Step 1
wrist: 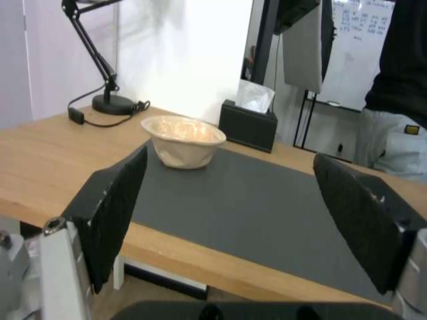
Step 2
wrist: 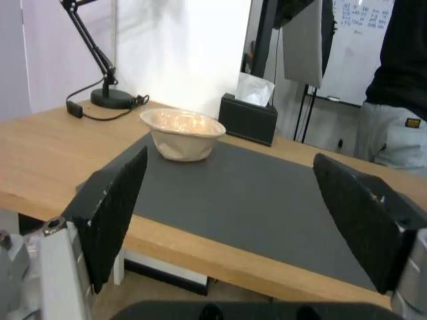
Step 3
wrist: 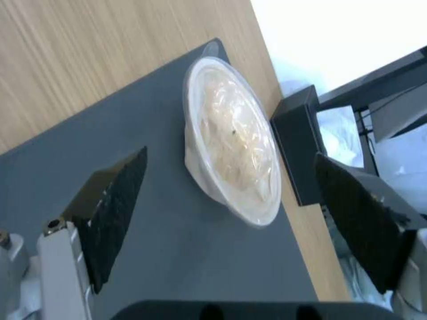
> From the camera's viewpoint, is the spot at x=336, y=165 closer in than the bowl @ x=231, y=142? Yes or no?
yes
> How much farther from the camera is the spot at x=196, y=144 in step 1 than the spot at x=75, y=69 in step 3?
273 millimeters
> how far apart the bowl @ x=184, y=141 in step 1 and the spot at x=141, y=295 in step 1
roughly 1005 millimeters
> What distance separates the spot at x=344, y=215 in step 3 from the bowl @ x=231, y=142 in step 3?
roughly 243 millimeters
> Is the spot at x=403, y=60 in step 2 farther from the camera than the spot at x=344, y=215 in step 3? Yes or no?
yes
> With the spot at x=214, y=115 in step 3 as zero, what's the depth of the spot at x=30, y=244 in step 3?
roughly -141 millimeters
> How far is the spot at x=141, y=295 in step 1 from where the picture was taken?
roughly 1208 millimeters
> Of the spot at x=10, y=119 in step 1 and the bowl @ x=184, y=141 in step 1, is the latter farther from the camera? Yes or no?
no
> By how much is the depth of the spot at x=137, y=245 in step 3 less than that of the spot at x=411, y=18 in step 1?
765 millimeters
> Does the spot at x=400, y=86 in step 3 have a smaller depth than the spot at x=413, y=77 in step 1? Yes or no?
yes
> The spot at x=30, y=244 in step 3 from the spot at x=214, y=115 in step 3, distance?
roughly 223 millimeters
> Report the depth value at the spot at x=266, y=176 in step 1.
roughly 600 millimeters
